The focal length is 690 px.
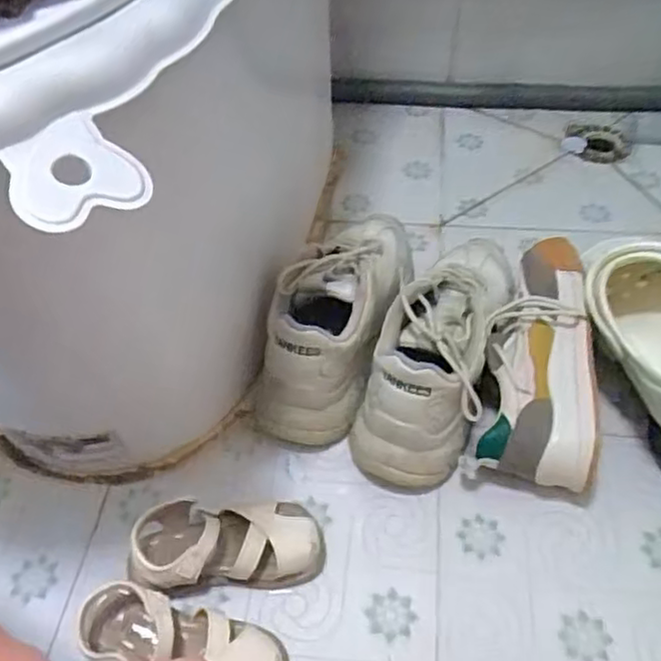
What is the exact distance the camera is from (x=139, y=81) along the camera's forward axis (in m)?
0.330

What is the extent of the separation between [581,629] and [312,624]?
20.9 cm

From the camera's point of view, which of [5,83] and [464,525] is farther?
[464,525]

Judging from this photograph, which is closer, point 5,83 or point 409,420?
point 5,83

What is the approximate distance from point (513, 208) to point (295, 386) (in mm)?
422

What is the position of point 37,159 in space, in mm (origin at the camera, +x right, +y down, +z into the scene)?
(-129, -76, 303)

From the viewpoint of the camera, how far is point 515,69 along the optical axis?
1.097 meters

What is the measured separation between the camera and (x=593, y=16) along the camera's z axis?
99.4 cm

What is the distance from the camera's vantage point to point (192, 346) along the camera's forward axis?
734mm

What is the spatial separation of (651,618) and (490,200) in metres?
0.527

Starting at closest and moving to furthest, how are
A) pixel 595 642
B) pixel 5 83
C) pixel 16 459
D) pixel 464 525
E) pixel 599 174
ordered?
pixel 5 83 < pixel 595 642 < pixel 464 525 < pixel 16 459 < pixel 599 174

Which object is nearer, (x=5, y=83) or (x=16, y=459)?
(x=5, y=83)

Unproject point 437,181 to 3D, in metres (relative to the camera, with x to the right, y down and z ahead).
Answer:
(0.145, -0.201, 0.926)

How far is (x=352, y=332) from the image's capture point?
2.058 ft

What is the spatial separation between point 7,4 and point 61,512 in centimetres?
44.8

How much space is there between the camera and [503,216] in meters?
0.867

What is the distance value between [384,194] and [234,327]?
12.21 inches

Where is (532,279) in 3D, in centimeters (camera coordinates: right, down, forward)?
(19.8, -5.0, 67.3)

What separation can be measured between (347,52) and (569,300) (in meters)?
0.561

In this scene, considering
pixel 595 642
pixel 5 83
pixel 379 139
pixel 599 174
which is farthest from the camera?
pixel 379 139

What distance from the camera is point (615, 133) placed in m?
0.983

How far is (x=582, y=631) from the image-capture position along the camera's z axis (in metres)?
0.530

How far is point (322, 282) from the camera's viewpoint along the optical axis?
0.646 metres
